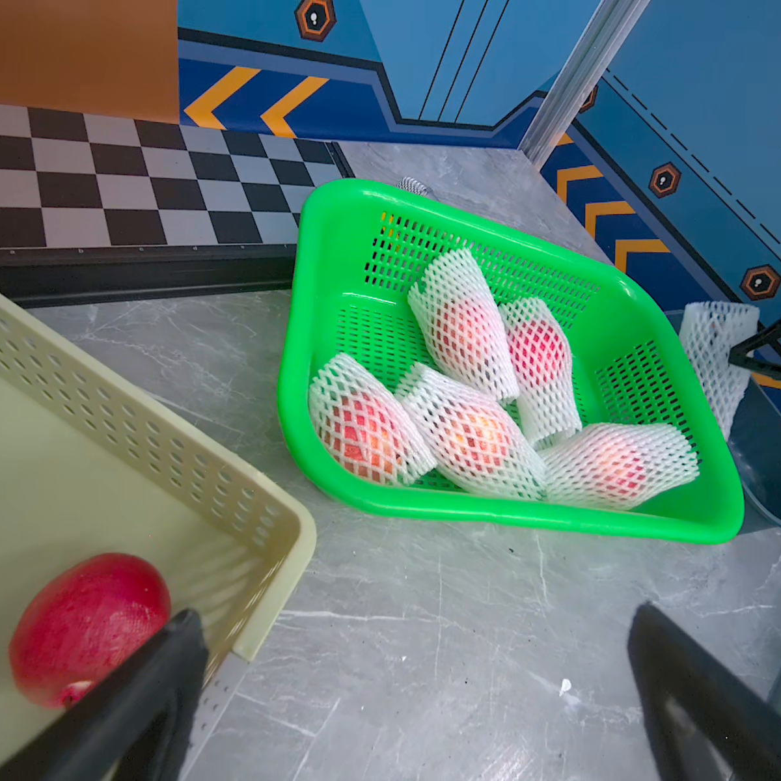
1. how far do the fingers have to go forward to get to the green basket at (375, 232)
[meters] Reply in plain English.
The forward offset of the green basket at (375, 232) from the gripper's fingertips along the approach axis is 0.338 m.
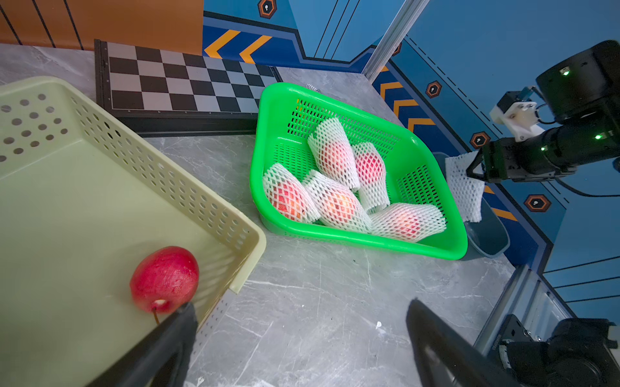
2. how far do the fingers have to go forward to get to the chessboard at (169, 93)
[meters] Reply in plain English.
The forward offset of the chessboard at (169, 93) from the gripper's fingertips along the approach axis is 0.309 m.
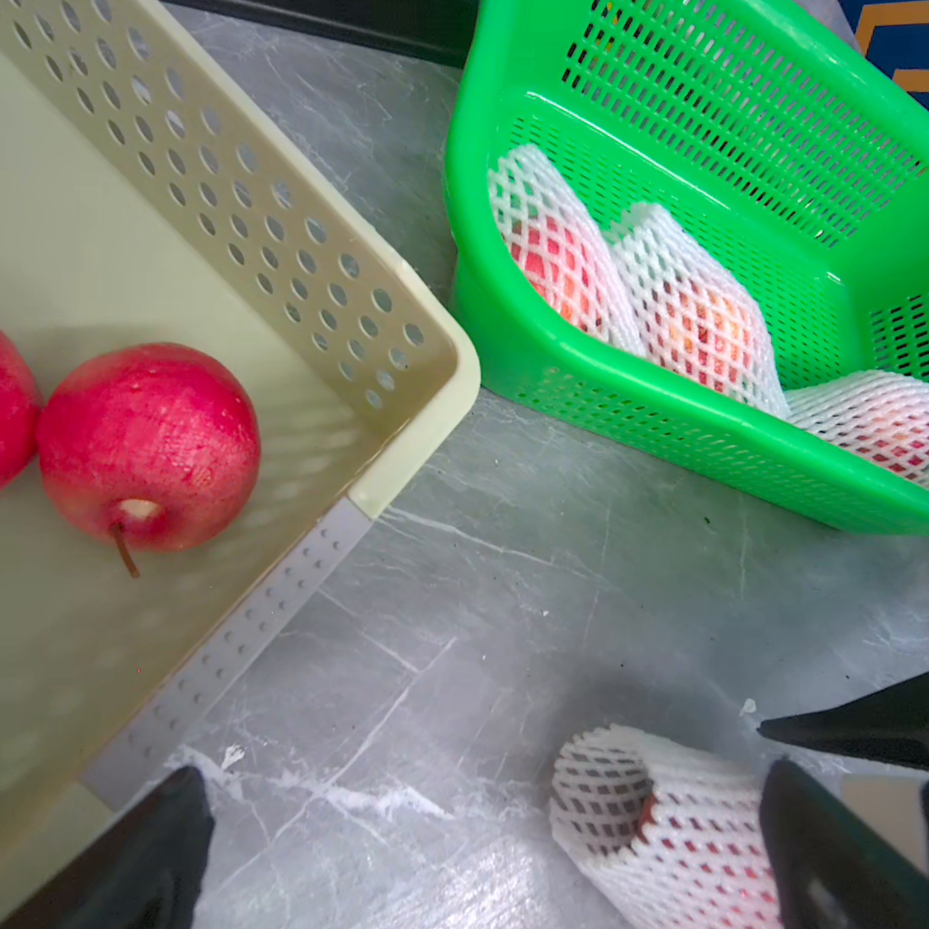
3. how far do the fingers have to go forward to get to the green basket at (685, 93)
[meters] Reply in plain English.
The forward offset of the green basket at (685, 93) from the gripper's fingertips along the approach axis is 0.341 m.
